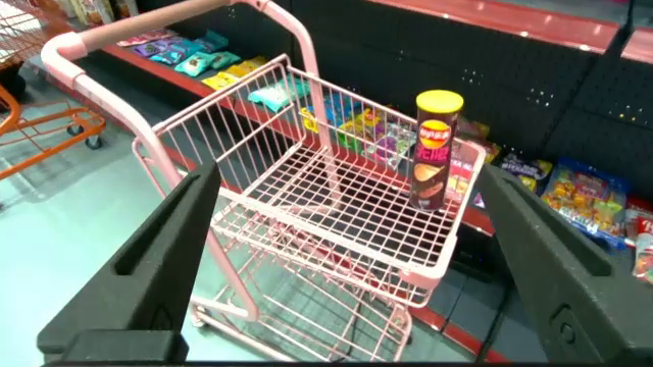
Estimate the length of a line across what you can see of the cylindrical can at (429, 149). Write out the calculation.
Physical size ≈ 21.0 cm
Opposite edges: (418, 208), (442, 89)
Apparent size = √((442 - 418)² + (208 - 89)²) = 121 px
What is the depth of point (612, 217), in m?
0.720
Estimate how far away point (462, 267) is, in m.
1.079
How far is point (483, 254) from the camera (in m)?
1.073
